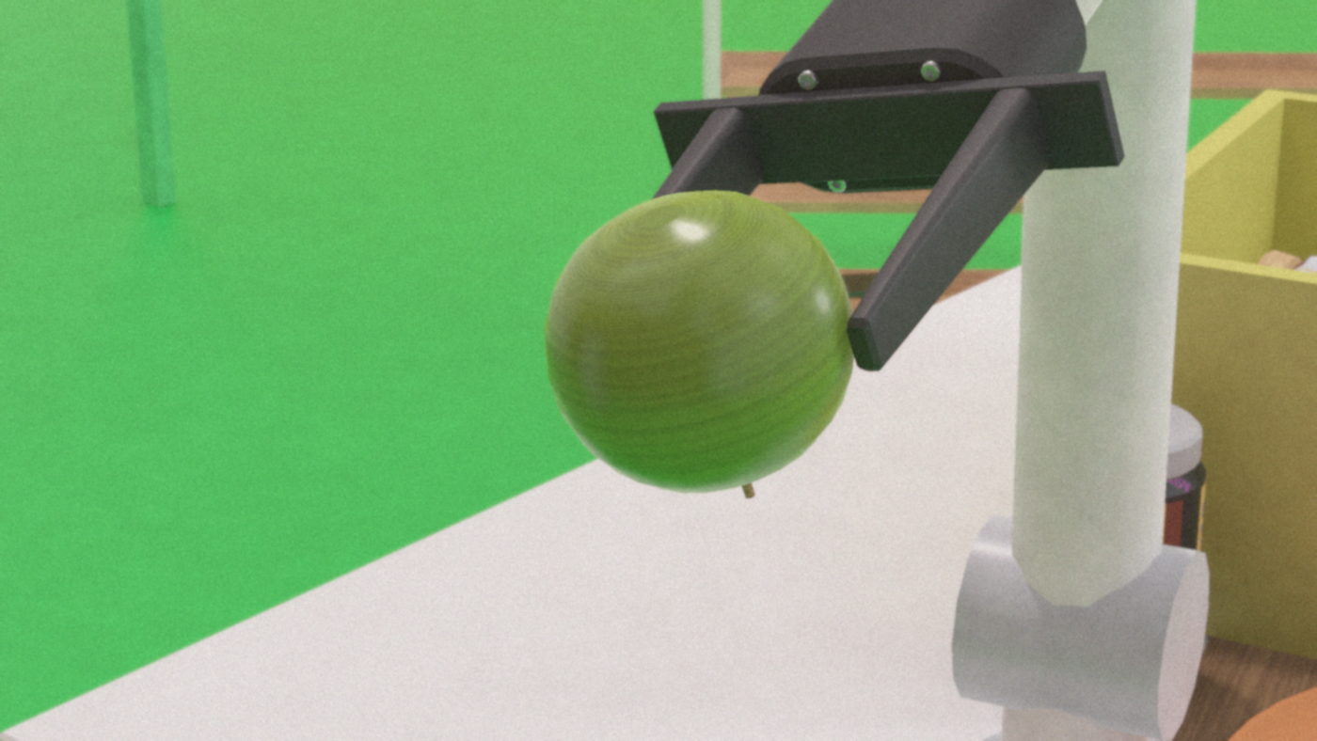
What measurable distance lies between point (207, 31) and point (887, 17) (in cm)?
453.3

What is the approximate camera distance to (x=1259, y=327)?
3.498ft

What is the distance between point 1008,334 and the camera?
58.79 inches

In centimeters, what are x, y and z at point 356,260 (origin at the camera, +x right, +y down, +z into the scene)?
(-44.1, -16.1, 370.0)

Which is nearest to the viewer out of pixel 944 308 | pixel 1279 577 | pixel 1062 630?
pixel 1062 630

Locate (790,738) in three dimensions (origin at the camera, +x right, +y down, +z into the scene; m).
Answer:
(0.054, 0.151, 1.044)

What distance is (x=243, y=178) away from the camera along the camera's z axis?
13.424ft

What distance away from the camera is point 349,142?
428.6 cm

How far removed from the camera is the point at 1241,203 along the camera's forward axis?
1.284 m

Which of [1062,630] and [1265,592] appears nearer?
[1062,630]

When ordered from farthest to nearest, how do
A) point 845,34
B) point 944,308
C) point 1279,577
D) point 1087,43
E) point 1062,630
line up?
point 944,308 > point 1279,577 > point 1062,630 > point 1087,43 > point 845,34

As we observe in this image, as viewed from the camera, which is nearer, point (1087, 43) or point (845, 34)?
point (845, 34)

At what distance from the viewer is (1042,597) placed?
0.890 m

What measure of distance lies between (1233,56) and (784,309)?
2.628m

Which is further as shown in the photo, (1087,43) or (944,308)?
(944,308)

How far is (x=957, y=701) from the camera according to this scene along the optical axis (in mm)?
1073

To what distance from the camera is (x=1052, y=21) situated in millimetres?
645

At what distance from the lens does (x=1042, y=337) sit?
2.805 feet

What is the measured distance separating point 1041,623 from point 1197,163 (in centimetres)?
39.5

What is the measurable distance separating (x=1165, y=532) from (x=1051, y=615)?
0.508 ft

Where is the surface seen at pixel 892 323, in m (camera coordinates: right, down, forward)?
(0.051, -0.010, 0.552)

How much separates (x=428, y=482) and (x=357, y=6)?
2.499 metres
